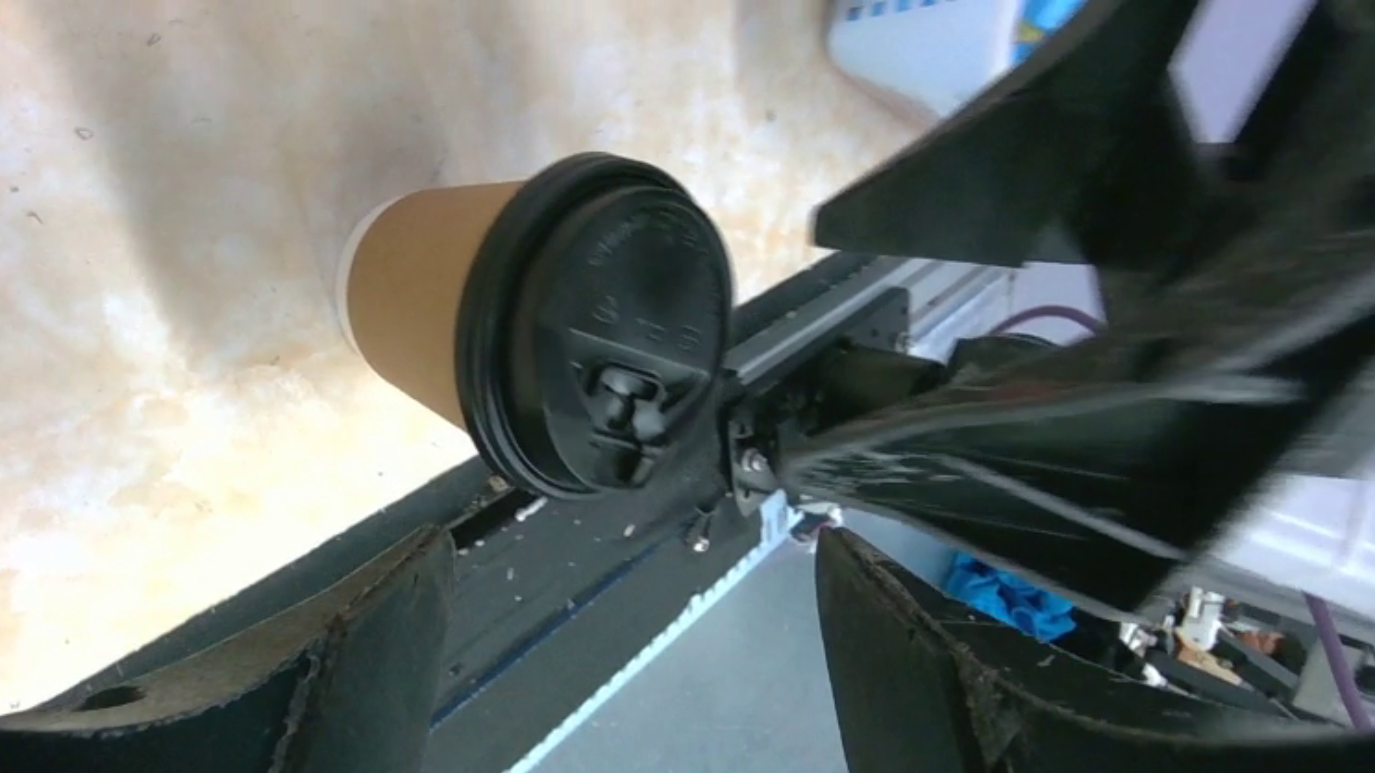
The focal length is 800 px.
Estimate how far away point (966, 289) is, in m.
0.614
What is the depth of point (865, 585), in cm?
12.1
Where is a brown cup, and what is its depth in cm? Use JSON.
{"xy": [415, 241], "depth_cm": 20.9}
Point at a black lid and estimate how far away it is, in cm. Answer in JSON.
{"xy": [594, 300], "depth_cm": 18.5}
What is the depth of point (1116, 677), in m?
0.082
